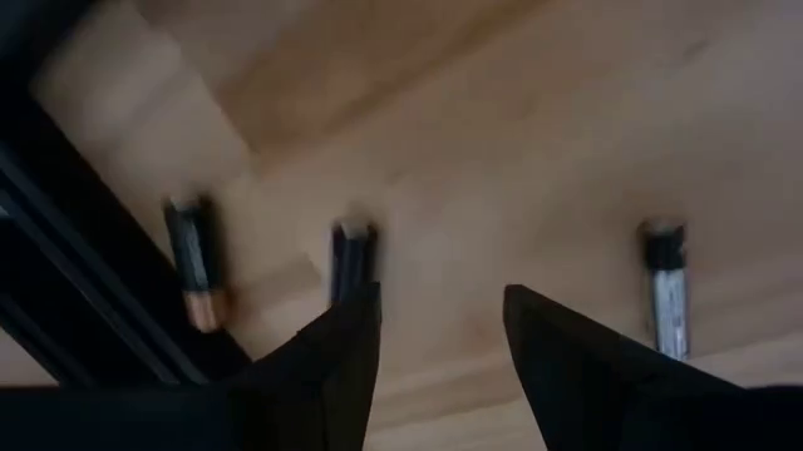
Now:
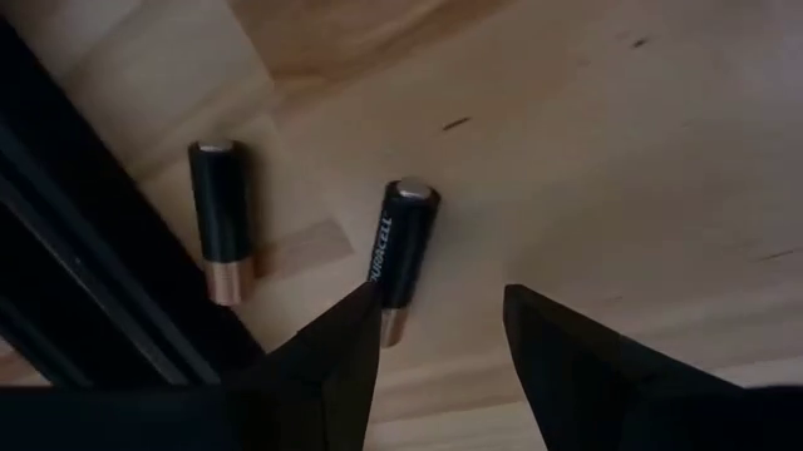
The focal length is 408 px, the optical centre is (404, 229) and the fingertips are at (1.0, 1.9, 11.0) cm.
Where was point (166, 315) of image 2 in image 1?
[167, 336]
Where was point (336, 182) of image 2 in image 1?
[303, 224]
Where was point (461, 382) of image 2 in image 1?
[448, 387]
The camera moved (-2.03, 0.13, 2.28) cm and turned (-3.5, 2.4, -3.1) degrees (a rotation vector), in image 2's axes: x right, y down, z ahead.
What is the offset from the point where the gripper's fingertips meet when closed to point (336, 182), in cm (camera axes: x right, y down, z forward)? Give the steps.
Match in image 1: (303, 224)
Lens distortion: small
Corrected for the turn = (303, 224) rotated by (3.5, -2.4, 3.1) degrees = (285, 193)
Shift in x = 285 − 336 = -51 px
Pixels from centre = 285 − 404 = -119 px
Depth = (focal length × move right − pixels from centre × move ahead) / shift = (408 × (-2.03) − (-119) × 2.28) / (-51) = (-828.24 − (-271.32)) / (-51) = -556.92 / (-51) = 10.9 cm
Right of the camera = (x − centre x) × depth / focal length = (336 − 404) × 10.9 / 408 = -1.8 cm
Down from the camera = (y − centre y) × depth / focal length = (182 − 229) × 10.9 / 408 = -1.3 cm
From the fingertips = (right, down, depth) − fingertips = (-1.8, -1.3, 10.9) − (1.0, 1.9, 11.0) = (-2.8, -3.2, -0.1) cm
Would the fingertips close on that exact spot? no
